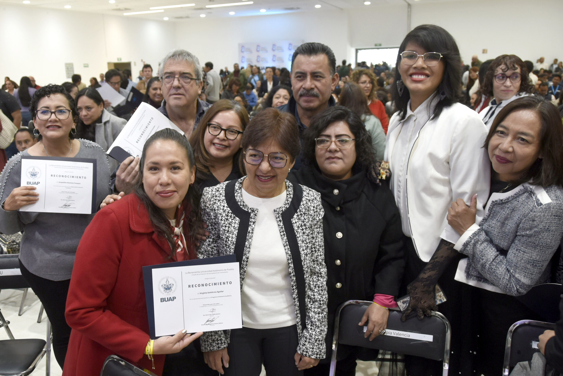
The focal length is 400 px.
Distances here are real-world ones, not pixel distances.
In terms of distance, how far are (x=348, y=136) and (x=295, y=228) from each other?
0.54 meters

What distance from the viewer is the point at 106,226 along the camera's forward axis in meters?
1.47

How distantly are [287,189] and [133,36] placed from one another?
20615 millimetres

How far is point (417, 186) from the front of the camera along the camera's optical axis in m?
1.95

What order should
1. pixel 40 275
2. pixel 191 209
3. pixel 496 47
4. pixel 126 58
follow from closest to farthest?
pixel 191 209
pixel 40 275
pixel 496 47
pixel 126 58

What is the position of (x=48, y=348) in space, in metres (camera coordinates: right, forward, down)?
(-1.45, 2.51, 0.99)

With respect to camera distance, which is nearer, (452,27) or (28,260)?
(28,260)

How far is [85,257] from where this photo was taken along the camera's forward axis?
4.73 ft

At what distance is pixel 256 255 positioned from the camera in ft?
5.51

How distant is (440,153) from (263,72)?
18576 mm

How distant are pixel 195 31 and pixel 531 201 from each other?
22.6 meters

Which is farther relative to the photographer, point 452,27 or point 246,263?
point 452,27

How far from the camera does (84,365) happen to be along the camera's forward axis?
60.8 inches

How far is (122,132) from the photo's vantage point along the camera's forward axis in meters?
2.12

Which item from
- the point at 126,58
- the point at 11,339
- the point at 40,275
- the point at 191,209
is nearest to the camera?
the point at 191,209

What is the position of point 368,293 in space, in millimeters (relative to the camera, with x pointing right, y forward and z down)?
(431, 2012, 527)

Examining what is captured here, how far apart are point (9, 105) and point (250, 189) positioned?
19.6 feet

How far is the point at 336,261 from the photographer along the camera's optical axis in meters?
1.92

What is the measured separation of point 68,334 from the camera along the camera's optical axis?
218 centimetres

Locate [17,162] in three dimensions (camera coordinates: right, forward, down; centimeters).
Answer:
(-132, 203, -13)

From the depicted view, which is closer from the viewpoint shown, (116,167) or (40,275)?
(40,275)

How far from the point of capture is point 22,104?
7895 millimetres

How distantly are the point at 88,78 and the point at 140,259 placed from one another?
18.7 metres
